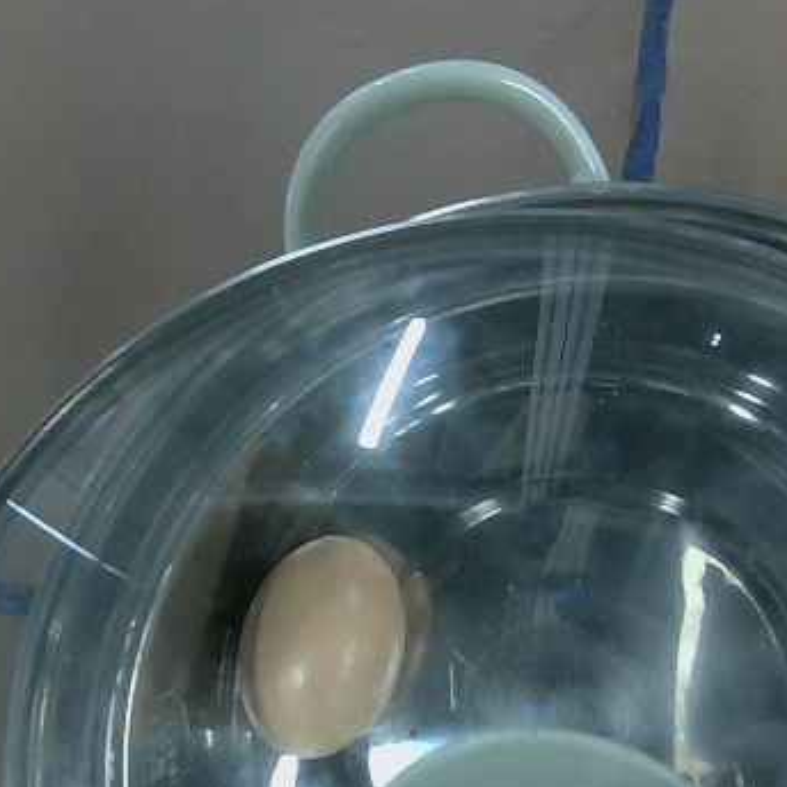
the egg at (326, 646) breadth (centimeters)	4.3
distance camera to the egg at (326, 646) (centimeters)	26.4
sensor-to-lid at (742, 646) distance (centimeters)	28.2
